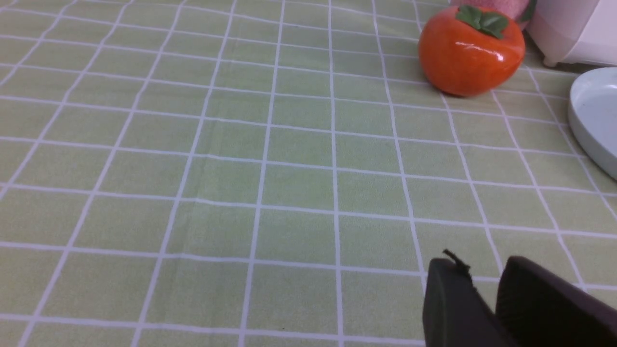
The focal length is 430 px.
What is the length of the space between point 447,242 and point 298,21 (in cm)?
28.0

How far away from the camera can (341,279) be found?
23.1 centimetres

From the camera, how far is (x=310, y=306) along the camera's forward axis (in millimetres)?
217

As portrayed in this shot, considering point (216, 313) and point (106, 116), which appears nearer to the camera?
point (216, 313)

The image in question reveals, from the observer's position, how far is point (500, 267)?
252mm

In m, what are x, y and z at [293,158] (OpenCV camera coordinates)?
(-0.012, -0.014, 0.293)

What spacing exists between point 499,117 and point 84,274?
31.9 cm

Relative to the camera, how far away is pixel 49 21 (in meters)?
0.375

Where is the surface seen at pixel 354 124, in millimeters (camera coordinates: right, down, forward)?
(32, -42, 330)

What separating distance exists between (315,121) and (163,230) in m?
0.141

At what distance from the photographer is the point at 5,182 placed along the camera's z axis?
0.245 meters

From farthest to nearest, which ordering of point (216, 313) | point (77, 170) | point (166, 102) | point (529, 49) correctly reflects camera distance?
1. point (529, 49)
2. point (166, 102)
3. point (77, 170)
4. point (216, 313)

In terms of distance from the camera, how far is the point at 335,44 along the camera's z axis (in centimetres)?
41.4

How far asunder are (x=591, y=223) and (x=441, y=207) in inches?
4.06

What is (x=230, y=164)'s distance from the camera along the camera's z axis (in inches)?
11.06

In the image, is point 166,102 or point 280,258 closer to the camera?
point 280,258

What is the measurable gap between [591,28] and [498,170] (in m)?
0.169

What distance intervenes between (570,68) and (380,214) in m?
0.280

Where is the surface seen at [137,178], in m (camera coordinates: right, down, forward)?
(-0.104, 0.000, 0.261)

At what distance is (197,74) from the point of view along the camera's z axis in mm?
348

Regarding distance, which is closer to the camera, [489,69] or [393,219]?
[393,219]

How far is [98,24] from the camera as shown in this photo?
38.1cm

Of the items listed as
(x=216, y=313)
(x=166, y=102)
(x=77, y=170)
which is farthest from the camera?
(x=166, y=102)
